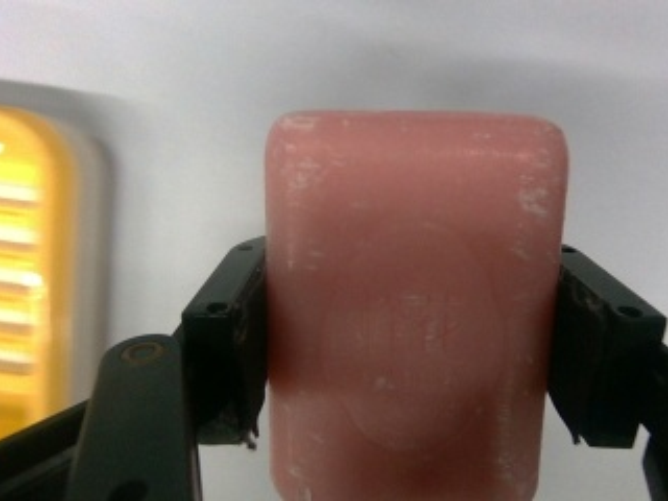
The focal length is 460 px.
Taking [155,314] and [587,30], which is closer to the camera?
[587,30]

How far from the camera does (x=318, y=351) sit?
0.072 meters

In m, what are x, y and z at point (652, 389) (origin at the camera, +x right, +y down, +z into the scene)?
(0.046, 0.020, 0.063)

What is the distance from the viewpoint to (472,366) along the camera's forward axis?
7.0 cm

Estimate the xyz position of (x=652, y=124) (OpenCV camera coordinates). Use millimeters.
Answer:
(123, -49, 169)

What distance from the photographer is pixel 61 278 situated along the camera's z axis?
0.160 meters

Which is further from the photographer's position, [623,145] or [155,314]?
[155,314]

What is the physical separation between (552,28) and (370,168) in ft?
0.481

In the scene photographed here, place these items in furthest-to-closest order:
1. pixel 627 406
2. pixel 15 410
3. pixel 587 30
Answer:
pixel 15 410, pixel 587 30, pixel 627 406

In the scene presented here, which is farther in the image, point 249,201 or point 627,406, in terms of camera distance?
point 249,201

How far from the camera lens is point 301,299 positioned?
7.1 cm

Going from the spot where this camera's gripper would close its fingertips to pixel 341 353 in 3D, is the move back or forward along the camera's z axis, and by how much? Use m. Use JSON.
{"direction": "back", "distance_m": 0.040}

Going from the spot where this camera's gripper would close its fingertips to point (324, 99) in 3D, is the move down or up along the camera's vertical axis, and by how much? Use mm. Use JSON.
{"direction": "up", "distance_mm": 65}

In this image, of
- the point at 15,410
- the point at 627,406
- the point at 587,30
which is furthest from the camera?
the point at 15,410

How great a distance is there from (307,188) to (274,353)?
0.029 meters

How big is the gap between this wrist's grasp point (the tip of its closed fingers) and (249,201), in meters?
0.091

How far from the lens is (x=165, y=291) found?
7.63 inches

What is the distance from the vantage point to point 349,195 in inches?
2.58

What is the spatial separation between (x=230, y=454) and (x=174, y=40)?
175mm

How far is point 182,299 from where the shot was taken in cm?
19.4

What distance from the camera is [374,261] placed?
0.067 metres

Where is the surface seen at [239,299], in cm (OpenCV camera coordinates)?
(-1.4, 0.8, 7.1)

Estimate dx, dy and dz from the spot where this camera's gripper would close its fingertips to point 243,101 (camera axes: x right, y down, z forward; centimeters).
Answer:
(-4.9, -6.5, 6.7)

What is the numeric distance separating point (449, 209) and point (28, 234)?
0.183m

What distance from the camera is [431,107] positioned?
174 millimetres

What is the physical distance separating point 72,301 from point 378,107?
137mm
